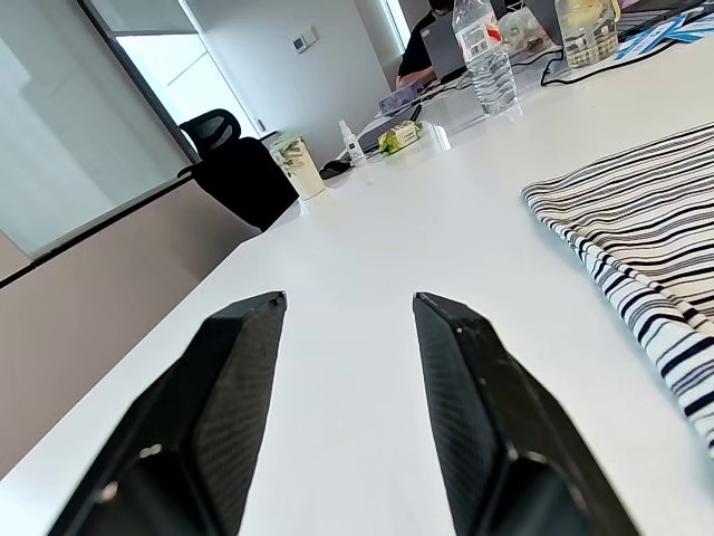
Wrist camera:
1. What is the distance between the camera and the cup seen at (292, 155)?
81.8 centimeters
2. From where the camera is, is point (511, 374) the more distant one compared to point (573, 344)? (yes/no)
No
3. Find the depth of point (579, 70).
58.9 centimeters
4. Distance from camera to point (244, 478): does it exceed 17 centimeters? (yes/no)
No
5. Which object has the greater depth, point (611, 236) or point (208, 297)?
Point (208, 297)
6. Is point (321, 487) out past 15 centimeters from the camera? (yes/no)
Yes
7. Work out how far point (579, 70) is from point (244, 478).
78.1 centimeters
